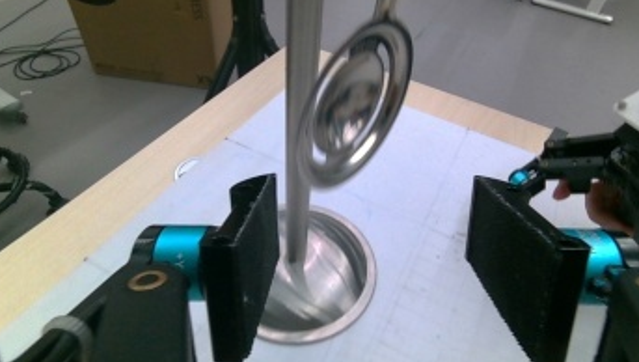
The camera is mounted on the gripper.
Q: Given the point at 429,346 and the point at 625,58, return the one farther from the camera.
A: the point at 625,58
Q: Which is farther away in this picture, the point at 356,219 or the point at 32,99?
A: the point at 32,99
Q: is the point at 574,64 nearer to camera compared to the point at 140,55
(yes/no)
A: no
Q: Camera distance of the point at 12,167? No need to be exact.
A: 1.1 m
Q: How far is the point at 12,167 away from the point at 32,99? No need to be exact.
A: 0.5 m
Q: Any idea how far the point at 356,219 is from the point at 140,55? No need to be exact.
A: 1.4 m
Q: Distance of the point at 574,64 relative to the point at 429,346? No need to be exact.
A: 2.3 m
